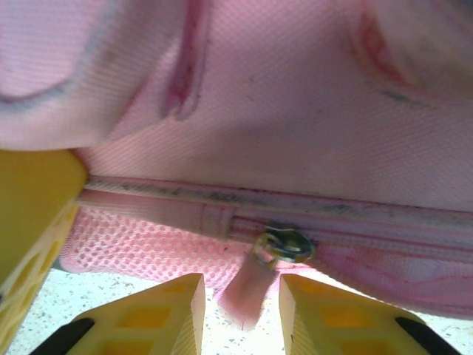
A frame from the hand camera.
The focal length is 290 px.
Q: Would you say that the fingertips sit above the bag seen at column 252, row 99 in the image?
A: No.
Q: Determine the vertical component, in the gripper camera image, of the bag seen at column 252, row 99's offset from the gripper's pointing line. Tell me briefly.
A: I'd say 6.0 cm up.
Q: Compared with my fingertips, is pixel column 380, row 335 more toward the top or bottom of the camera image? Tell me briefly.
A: Pixel column 380, row 335 is closer to the bottom edge than the fingertips.
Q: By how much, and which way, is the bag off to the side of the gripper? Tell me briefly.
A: It comes to 0.2 cm to the right.
